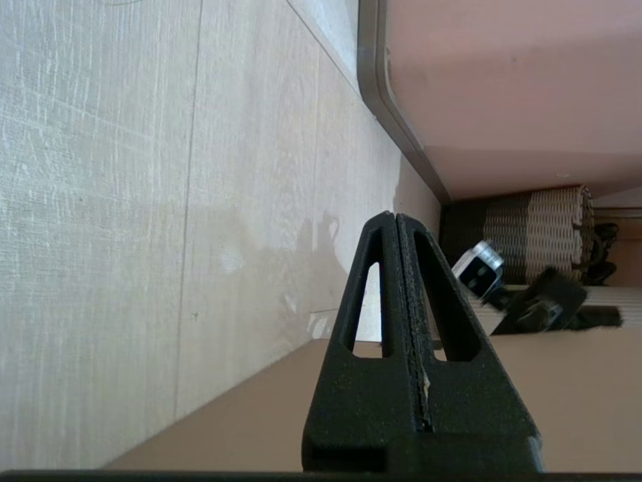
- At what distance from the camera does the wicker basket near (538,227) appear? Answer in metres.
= 1.088
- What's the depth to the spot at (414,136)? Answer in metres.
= 0.784
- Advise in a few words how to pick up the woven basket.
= Grip its rim or sides gently.
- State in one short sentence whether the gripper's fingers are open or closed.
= The gripper's fingers are closed.
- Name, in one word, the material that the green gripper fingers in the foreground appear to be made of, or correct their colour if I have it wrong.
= Black
